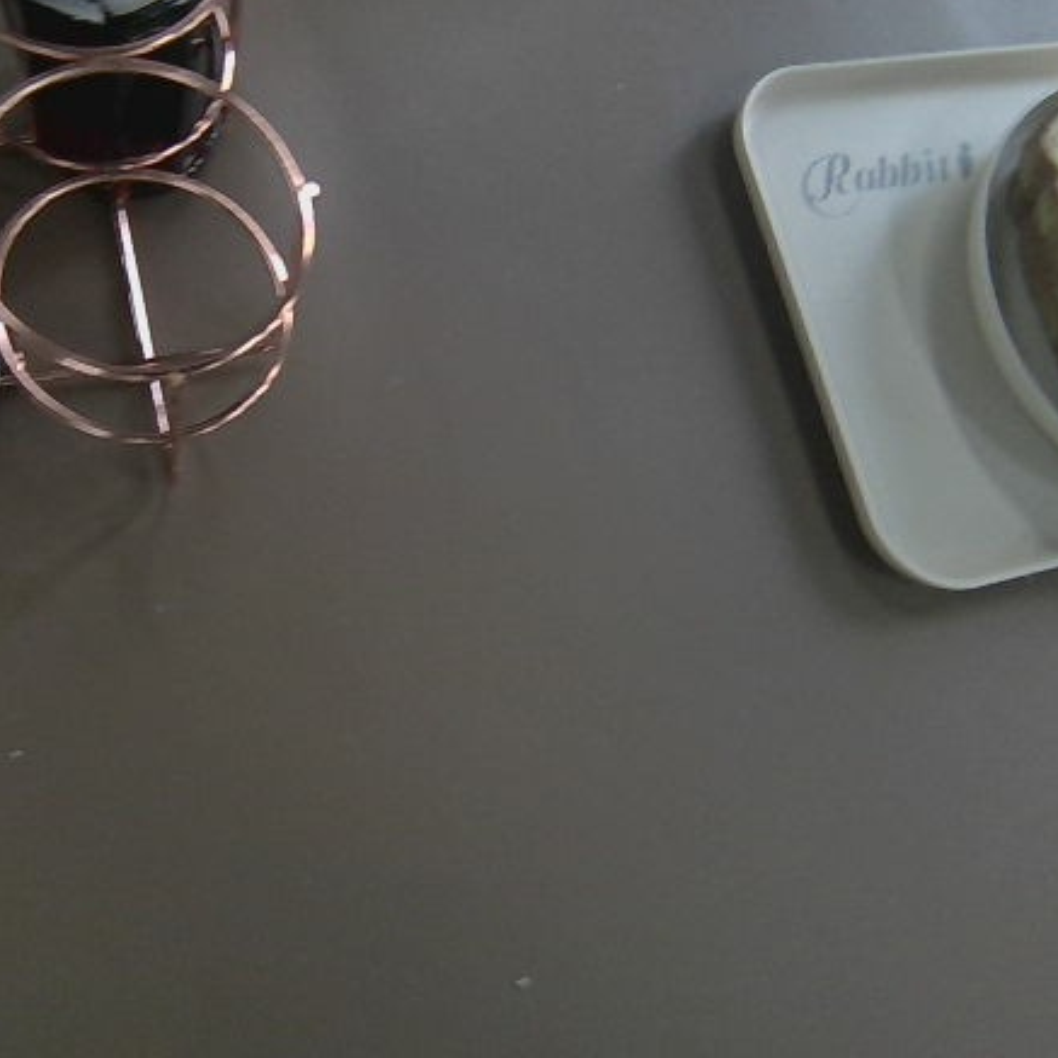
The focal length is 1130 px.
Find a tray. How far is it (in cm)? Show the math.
Position in the image: (865, 156)
Endpoints: (944, 53), (989, 584)
Size in the image = √((989 − 944)² + (584 − 53)²) = 533 px
Physical size ≈ 21.7 cm
Distance from the camera = focal length × physical size ÷ size in the image = 1130 × 21.7 ÷ 533 = 46.0 cm
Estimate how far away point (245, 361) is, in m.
0.431
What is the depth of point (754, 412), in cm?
42.4
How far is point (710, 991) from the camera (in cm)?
40.6
